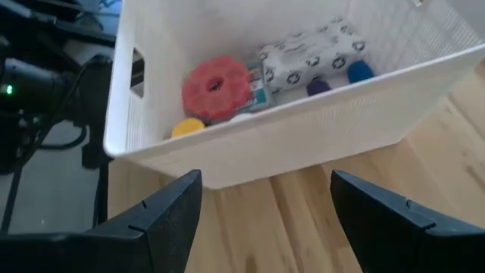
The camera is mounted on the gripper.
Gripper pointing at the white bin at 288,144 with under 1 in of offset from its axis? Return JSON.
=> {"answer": false}
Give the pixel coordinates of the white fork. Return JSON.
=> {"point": null}
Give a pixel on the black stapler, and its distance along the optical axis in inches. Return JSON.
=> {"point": null, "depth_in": null}
